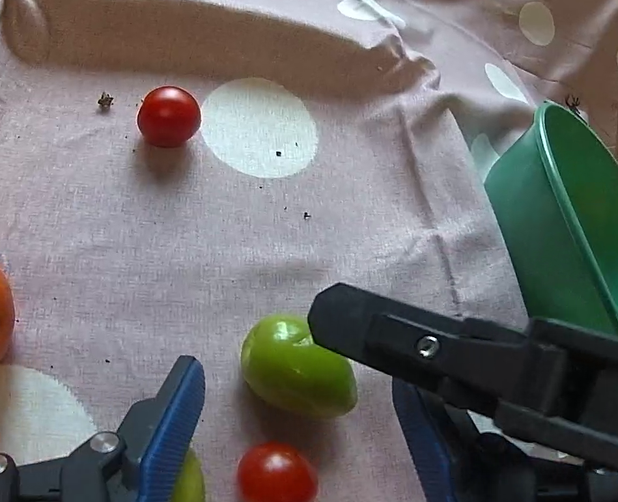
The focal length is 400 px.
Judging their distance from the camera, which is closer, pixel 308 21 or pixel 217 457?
pixel 217 457

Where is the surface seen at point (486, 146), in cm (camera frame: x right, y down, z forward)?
(14.0, -8.3, 28.7)

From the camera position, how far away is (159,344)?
0.14 metres

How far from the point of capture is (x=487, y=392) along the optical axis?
6.5 cm

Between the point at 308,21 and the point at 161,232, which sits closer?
the point at 161,232

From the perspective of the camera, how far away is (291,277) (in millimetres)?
173

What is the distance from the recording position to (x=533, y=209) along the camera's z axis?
0.593ft

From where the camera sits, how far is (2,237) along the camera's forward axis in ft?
0.41

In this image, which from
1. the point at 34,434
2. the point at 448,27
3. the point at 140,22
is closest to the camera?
the point at 34,434

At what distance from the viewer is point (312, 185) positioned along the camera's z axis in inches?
7.94

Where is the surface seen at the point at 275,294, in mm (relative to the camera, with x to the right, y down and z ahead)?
(-14, 18, 166)

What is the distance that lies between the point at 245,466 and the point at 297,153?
15.2cm

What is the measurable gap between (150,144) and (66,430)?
5.03 inches

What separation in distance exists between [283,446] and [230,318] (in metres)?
0.06

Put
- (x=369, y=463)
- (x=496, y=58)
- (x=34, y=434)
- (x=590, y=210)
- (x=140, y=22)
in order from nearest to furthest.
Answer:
(x=34, y=434), (x=369, y=463), (x=140, y=22), (x=590, y=210), (x=496, y=58)

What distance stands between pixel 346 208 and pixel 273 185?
0.04 m

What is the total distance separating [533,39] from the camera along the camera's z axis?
1.456 ft

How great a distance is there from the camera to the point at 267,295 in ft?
0.54

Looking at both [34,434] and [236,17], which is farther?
[236,17]

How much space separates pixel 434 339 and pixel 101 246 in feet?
0.41

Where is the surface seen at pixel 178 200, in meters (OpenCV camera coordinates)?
(-0.057, -0.022, 0.167)

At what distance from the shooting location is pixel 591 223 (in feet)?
0.94

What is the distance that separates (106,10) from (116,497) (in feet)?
0.71
